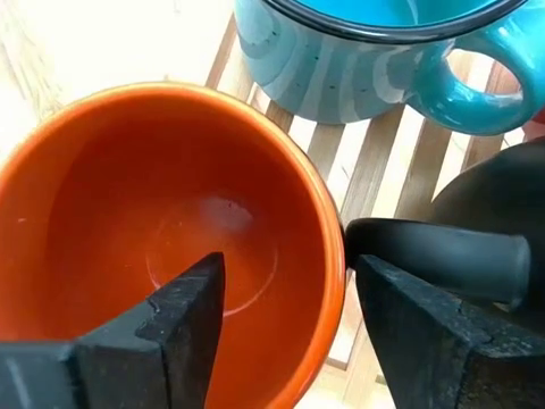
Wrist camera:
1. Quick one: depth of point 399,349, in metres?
0.081 m.
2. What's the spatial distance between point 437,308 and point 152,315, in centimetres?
Best guess: 5.4 cm.
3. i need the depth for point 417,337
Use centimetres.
Close to 7.4 cm.
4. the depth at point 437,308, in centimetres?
Roughly 7.1 cm.
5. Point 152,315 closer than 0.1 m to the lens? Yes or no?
Yes
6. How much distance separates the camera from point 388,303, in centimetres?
Approximately 8.5 cm.
